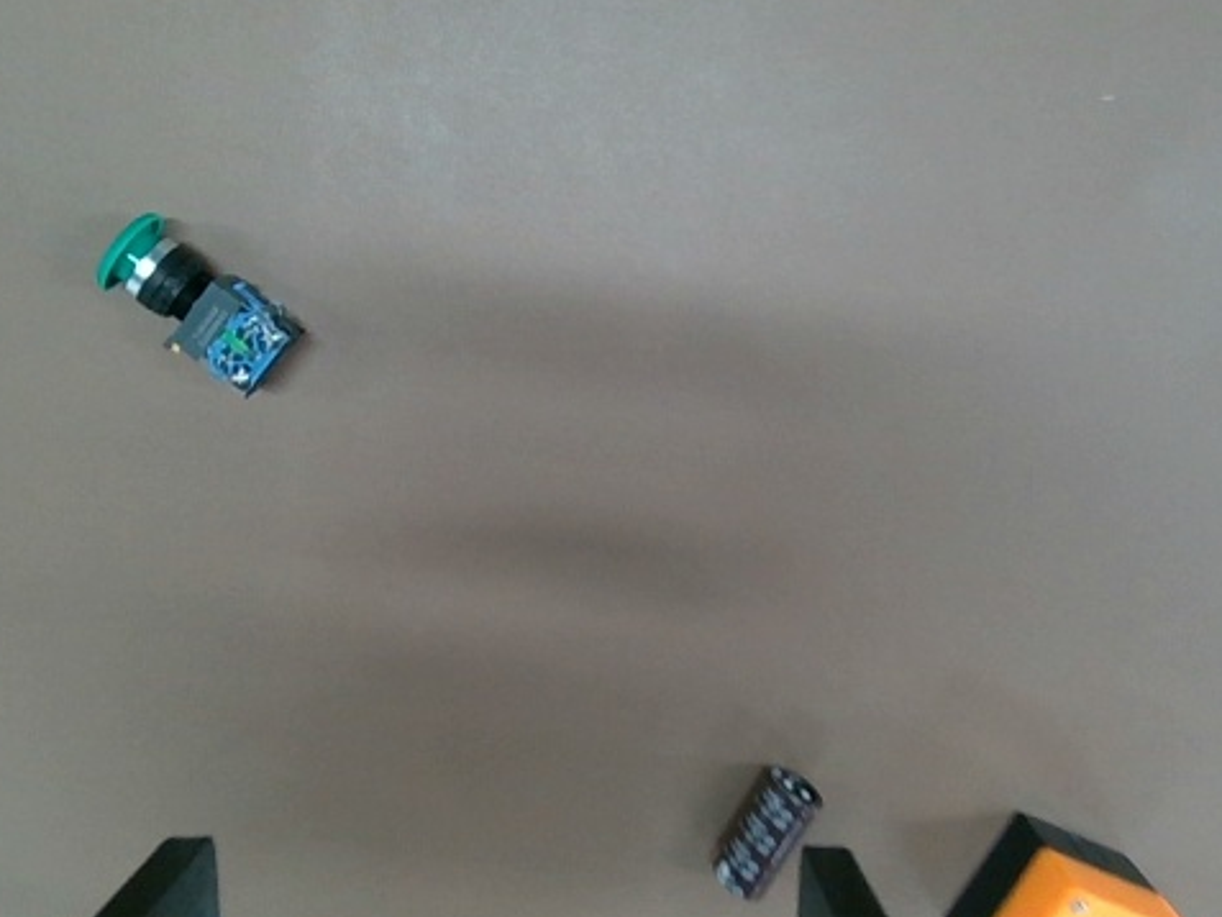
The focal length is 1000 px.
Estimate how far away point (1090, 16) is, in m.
0.396
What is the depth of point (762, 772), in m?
0.498
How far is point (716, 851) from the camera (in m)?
0.513
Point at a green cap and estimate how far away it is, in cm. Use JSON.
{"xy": [142, 234], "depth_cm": 39.9}
